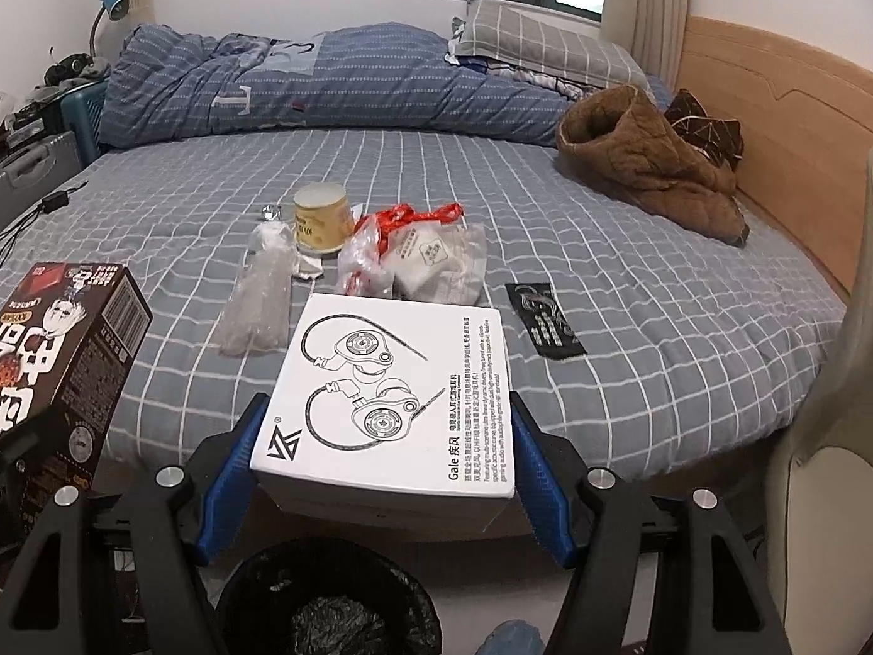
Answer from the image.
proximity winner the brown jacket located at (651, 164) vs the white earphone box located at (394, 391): white earphone box
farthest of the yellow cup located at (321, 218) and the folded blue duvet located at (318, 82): folded blue duvet
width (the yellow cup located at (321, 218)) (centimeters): 7
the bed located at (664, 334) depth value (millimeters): 363
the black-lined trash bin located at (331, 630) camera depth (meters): 0.45
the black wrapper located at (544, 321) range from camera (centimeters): 39
